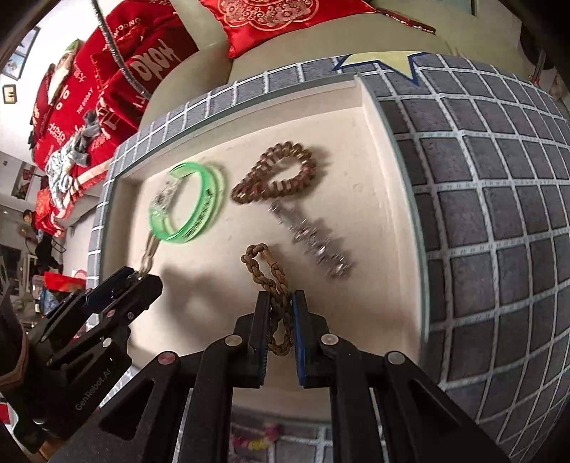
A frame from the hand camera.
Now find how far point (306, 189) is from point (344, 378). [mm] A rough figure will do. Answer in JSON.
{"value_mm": 117}
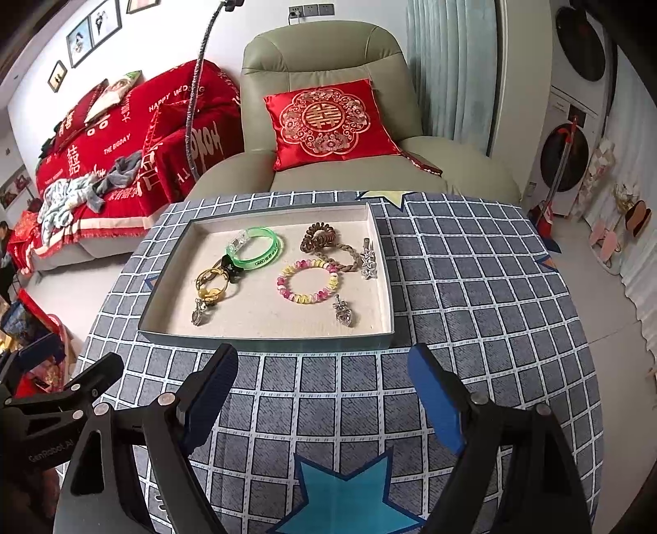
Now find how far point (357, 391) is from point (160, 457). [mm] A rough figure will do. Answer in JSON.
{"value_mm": 197}
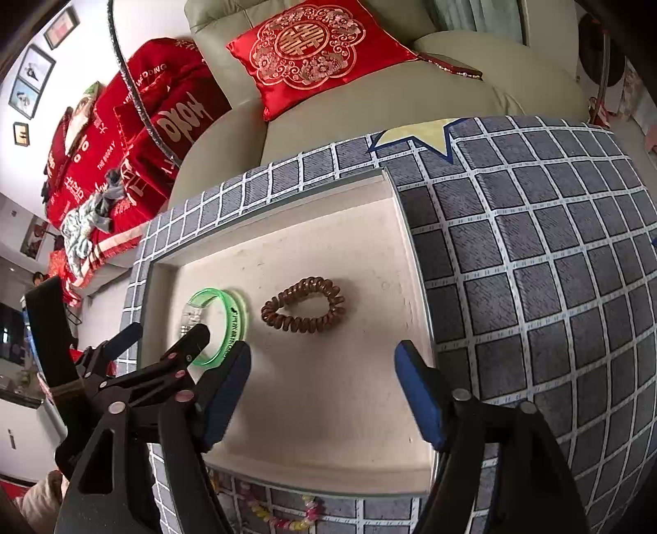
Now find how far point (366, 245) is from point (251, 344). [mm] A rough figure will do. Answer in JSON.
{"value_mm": 122}
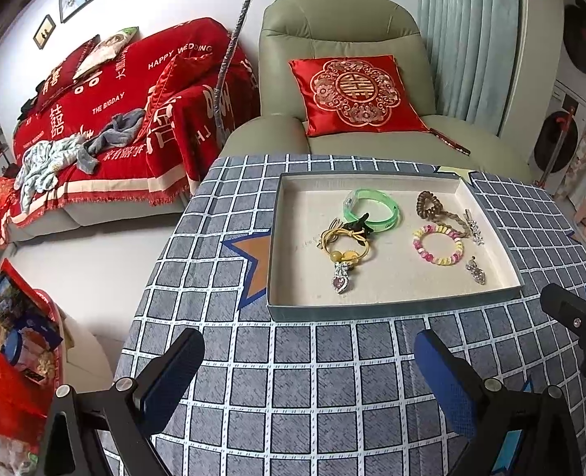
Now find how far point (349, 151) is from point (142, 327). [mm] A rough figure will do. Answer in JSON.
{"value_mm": 635}
